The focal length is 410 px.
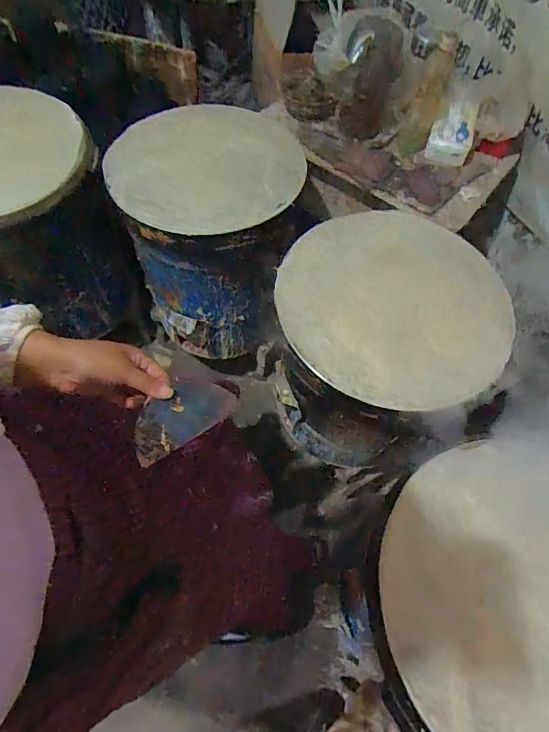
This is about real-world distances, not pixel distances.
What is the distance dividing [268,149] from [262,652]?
117.1 cm

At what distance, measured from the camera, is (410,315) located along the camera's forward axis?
0.656 meters

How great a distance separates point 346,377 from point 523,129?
2.514 ft

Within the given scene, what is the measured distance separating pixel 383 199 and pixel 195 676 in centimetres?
121.4

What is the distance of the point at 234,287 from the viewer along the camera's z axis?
0.859 m

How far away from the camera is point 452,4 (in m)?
1.053

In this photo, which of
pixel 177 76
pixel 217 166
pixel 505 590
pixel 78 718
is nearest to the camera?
pixel 78 718

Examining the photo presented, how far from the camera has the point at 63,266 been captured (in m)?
0.937

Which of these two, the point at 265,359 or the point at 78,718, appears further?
the point at 265,359

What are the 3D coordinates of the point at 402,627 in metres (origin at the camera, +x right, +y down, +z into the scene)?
(0.147, 0.301, 0.472)

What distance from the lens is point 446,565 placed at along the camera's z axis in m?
0.508

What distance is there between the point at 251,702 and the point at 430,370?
92.0 cm

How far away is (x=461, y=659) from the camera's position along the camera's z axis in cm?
46.2

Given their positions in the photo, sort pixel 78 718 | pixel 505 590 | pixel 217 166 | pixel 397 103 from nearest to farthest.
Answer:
pixel 78 718 → pixel 505 590 → pixel 217 166 → pixel 397 103

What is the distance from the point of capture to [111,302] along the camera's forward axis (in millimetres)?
1110

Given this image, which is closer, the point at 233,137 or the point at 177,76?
the point at 233,137

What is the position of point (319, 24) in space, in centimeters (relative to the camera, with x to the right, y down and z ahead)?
(13.0, -98.1, 117.9)

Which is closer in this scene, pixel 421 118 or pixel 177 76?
pixel 421 118

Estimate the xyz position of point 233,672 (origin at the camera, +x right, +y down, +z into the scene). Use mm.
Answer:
(-100, 757, 1011)

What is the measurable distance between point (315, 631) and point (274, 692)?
0.165 meters

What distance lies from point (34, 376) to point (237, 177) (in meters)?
0.565

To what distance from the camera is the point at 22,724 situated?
411 millimetres

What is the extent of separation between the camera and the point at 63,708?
0.435m
